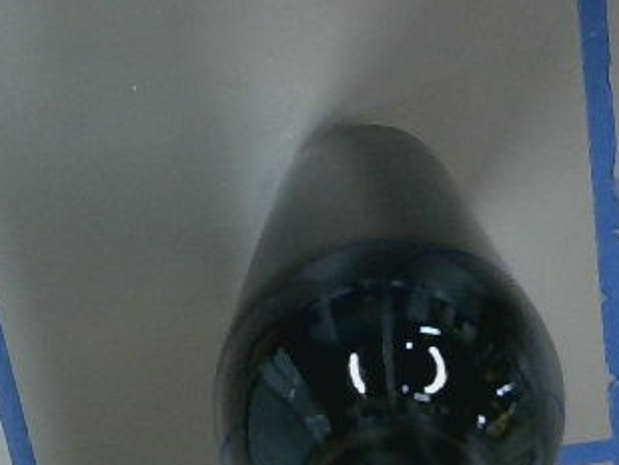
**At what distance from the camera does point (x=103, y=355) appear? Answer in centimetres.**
36.9 centimetres from the camera.

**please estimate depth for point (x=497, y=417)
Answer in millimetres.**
About 169 millimetres from the camera.

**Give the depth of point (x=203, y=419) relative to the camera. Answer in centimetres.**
That's 37.4 centimetres.

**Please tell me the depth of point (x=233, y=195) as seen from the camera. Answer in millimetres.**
The camera is 348 millimetres from point (x=233, y=195).

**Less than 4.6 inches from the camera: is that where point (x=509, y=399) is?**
No.

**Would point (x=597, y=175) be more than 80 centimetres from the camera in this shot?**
No.

